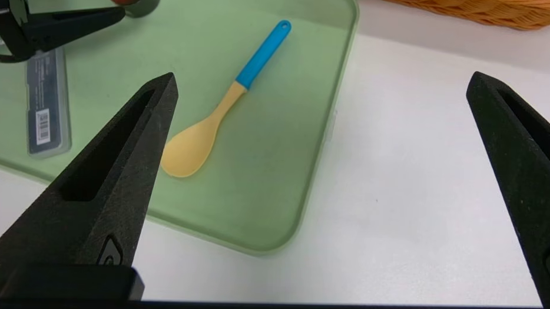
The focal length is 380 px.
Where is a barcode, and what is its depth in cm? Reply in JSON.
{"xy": [42, 114], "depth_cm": 36.8}
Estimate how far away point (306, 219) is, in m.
0.33
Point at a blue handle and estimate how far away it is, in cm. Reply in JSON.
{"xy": [244, 79], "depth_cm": 36.0}
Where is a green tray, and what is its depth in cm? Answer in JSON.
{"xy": [236, 203], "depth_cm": 33.4}
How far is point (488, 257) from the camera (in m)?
0.30
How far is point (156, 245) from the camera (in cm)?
33.0
